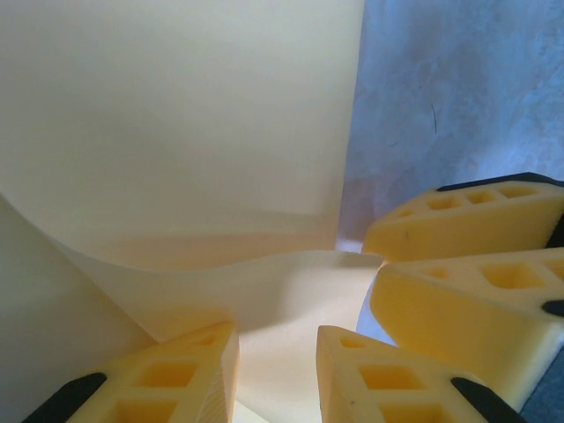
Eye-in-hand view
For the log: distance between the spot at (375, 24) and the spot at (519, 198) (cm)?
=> 6.9
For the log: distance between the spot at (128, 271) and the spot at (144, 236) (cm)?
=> 0.8
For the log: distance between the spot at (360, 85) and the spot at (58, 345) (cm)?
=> 10.7
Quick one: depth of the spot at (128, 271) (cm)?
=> 7.3
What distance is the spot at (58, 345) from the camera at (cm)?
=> 6.9
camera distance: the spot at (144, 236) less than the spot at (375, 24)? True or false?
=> true
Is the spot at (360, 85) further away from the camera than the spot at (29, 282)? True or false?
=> true
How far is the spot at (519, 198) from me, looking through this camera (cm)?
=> 10.1
